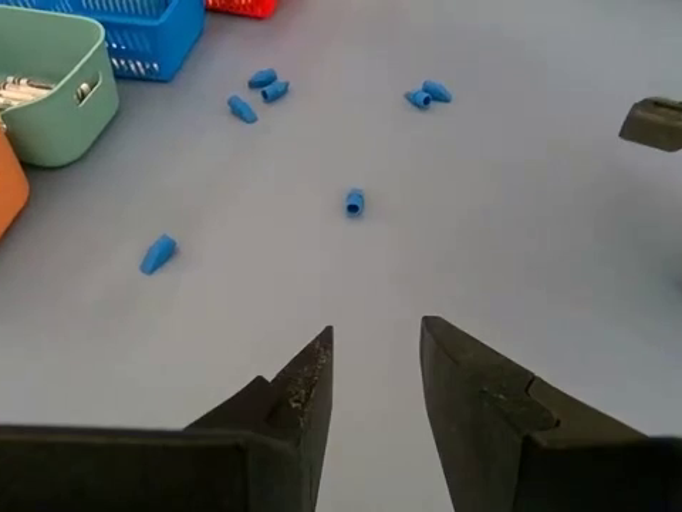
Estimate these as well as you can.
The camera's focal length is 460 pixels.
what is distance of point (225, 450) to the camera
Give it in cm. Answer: 3.4
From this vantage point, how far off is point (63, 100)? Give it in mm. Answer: 279
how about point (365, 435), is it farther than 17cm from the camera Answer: yes
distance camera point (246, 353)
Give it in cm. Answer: 24.2
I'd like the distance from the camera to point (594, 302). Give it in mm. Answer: 267
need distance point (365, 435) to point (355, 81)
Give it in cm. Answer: 28.0
